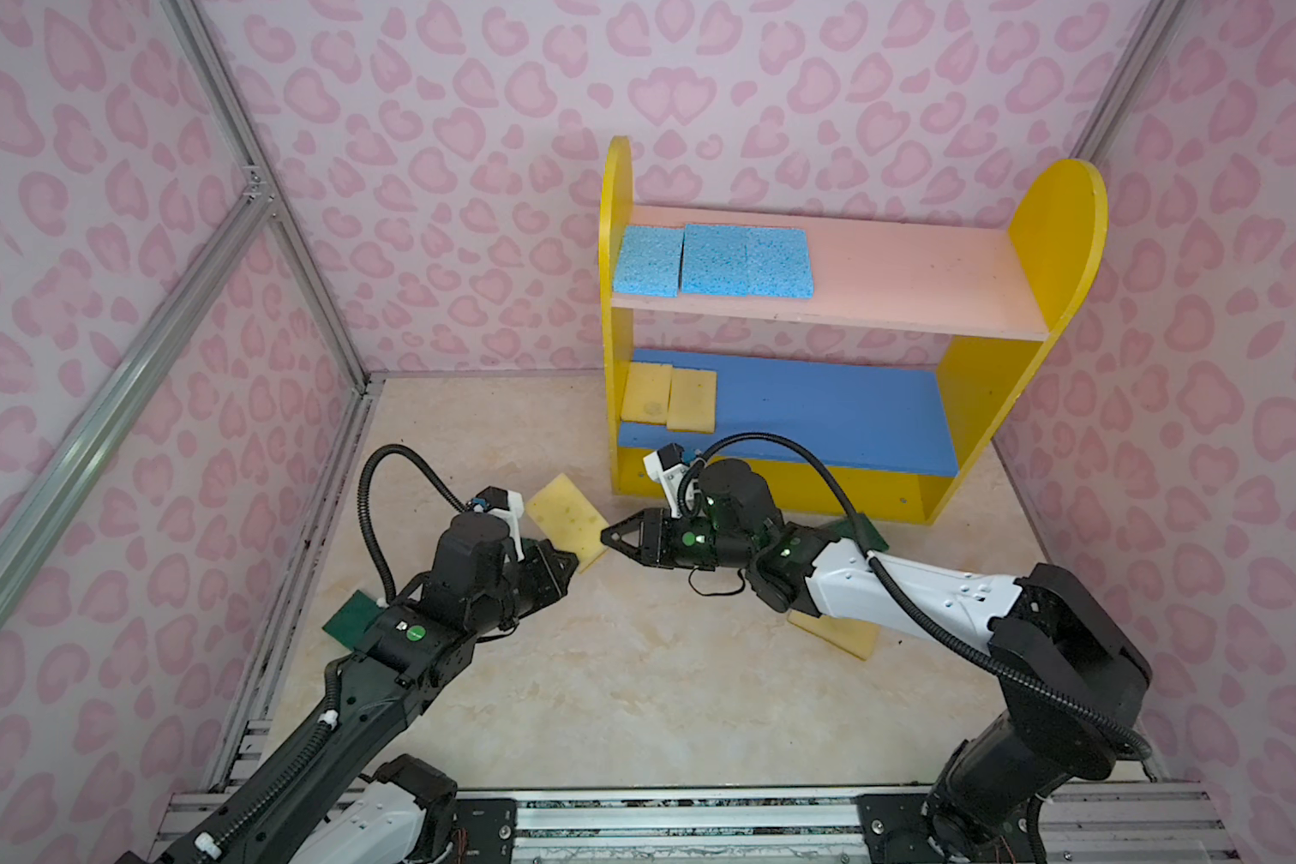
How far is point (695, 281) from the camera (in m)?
0.74
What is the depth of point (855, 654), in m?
0.88
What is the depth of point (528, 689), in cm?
85.9
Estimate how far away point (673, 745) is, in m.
0.82
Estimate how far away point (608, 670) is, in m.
0.88
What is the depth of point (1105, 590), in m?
0.94
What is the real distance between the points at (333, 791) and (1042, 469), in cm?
111.2
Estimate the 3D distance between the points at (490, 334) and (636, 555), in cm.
61.8
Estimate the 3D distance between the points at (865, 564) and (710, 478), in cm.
17.2
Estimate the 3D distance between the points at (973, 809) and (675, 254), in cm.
66.2
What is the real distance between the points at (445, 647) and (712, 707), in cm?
43.2
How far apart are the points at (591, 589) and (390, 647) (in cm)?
43.5
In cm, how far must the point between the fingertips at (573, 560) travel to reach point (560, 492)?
9.0
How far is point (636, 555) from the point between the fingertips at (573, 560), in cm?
9.2
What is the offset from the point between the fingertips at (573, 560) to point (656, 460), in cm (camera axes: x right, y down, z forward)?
10.2, -12.3, -1.2
